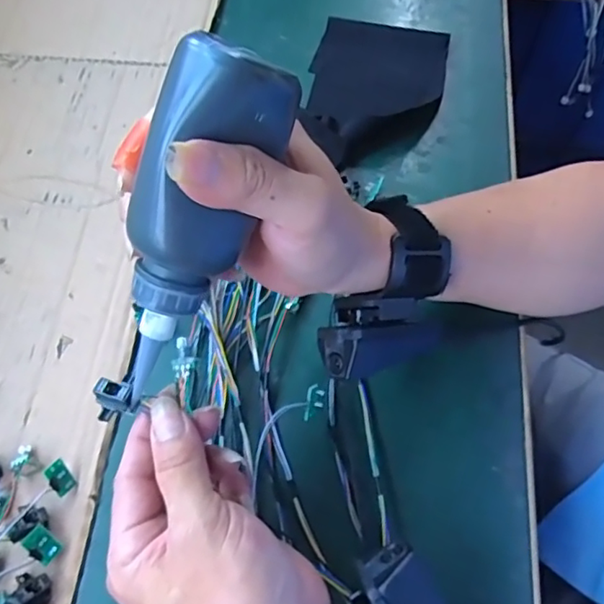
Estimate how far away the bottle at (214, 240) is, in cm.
22.3
